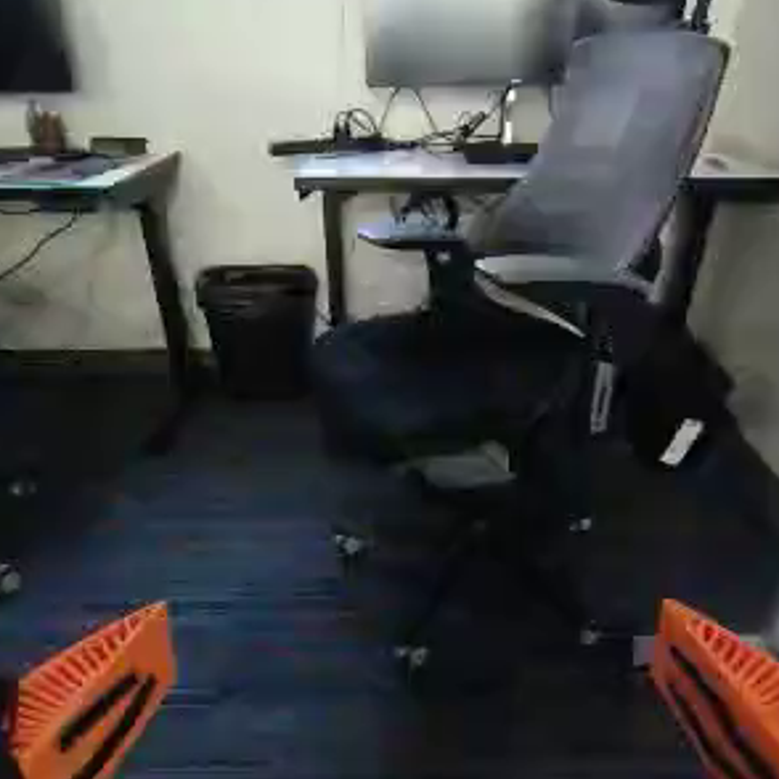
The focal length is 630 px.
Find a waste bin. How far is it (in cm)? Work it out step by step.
Position in the image: (255, 332)
Edges: (257, 266), (257, 398)
Size in the image = 398 - 266 = 132 px
Real size: about 44.1 cm
Depth = focal length * real size / size in the image = 630 * 44.1 / 132 = 210.5 cm
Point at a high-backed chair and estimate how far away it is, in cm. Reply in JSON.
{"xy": [597, 160], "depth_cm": 99.9}
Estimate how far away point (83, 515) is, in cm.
163.2
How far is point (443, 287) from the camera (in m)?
1.350
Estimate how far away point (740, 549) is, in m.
1.535
